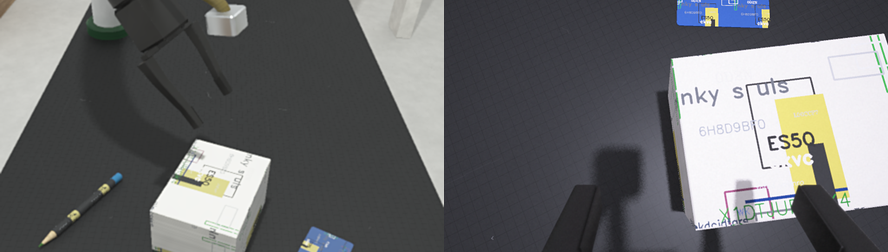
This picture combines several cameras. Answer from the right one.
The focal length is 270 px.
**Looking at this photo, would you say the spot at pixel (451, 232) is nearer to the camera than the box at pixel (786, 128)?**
No.

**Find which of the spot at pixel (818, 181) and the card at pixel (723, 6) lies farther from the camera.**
The card at pixel (723, 6).

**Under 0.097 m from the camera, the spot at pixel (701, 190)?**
No.

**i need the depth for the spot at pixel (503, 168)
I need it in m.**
About 0.218 m.

